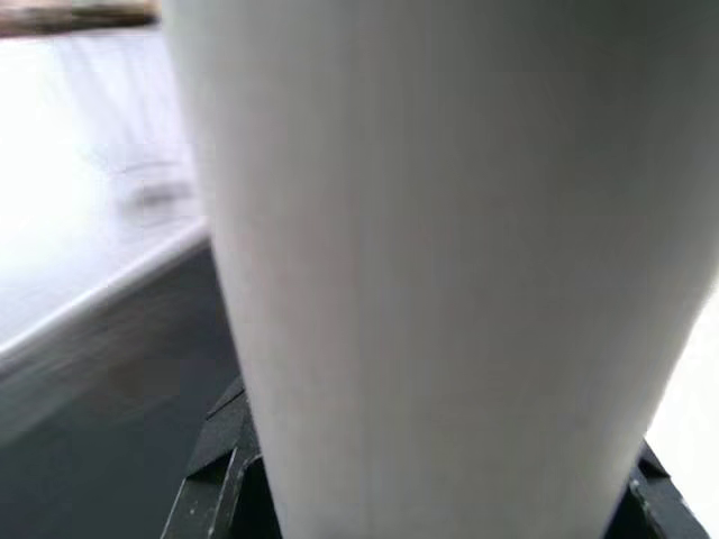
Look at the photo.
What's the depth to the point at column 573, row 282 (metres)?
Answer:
0.046
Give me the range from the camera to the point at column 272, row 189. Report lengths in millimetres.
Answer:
50
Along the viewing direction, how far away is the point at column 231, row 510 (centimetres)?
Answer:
5.9
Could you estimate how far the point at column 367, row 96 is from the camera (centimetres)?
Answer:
4.2
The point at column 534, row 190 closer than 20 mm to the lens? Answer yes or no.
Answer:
No.
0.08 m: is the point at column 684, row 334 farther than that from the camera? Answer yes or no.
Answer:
No.
